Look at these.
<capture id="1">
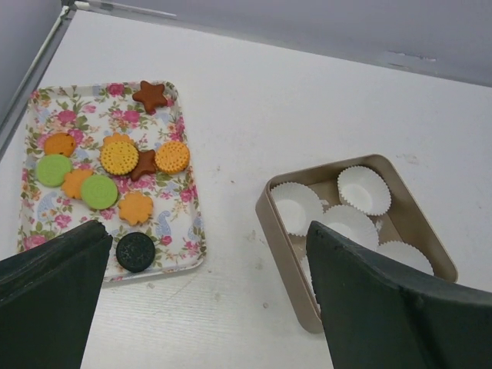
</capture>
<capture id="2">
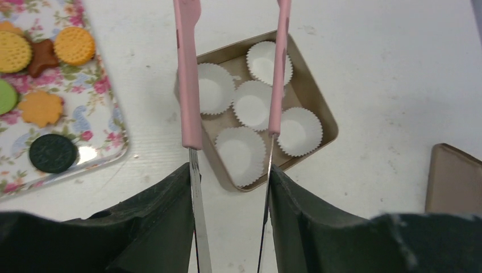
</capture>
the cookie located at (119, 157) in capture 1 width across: 48 mm
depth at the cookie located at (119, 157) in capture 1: 435 mm
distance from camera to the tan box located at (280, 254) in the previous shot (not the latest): 399 mm
